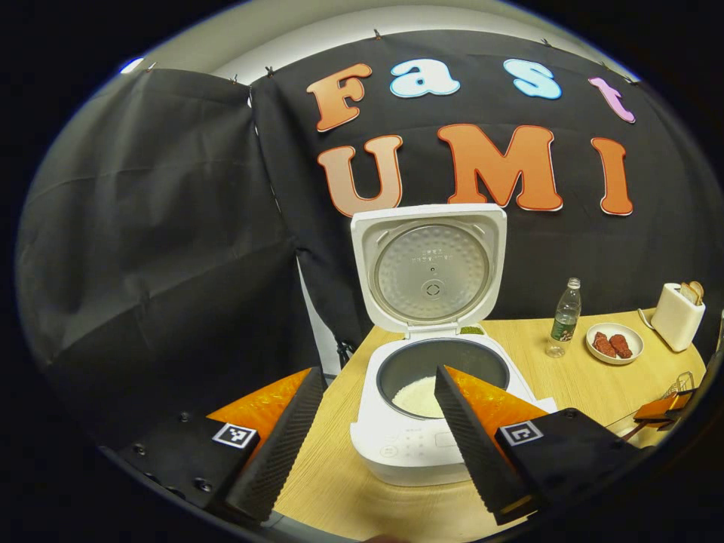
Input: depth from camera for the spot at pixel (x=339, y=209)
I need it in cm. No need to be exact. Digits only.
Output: 89
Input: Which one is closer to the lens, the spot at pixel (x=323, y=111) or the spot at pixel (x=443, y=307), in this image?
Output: spot at pixel (x=443, y=307)
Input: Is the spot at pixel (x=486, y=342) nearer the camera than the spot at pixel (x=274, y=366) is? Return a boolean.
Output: True
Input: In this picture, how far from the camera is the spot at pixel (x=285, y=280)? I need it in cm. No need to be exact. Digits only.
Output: 99
